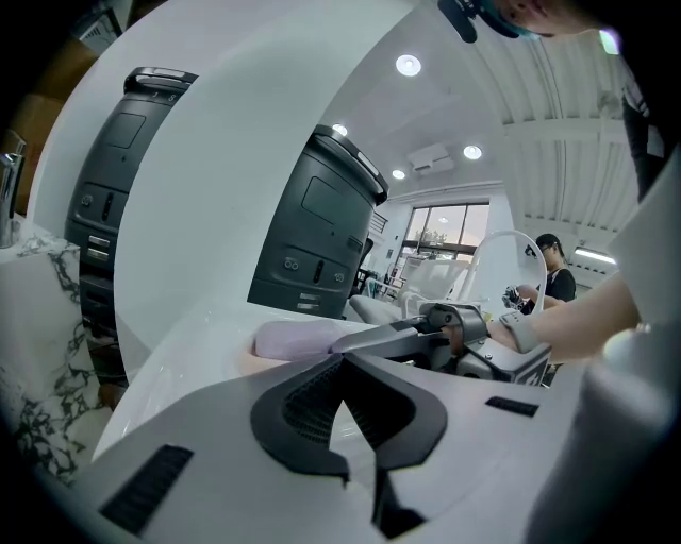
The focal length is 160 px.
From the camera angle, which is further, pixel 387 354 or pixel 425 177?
pixel 425 177

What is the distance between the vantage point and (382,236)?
6920 mm

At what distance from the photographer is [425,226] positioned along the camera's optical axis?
615.6cm

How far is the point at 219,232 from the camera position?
168mm

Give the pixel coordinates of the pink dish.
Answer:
(293, 341)

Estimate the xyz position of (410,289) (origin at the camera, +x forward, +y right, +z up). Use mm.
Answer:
(1138, 519, -107)

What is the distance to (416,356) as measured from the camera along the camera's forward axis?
0.412 feet

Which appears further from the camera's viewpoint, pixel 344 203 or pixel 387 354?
pixel 344 203

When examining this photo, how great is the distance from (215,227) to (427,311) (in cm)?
26.6

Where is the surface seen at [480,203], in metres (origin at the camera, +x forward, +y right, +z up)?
(4.285, 4.897, 2.530)

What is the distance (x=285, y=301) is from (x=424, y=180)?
7.084m

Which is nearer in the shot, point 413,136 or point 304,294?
point 304,294

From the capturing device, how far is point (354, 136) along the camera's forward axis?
448.3 centimetres

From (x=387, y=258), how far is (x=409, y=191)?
3014 mm

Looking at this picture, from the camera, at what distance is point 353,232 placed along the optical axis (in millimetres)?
679

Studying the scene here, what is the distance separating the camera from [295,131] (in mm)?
178

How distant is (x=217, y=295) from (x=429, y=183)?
709.7cm

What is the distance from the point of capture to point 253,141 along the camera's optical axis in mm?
157
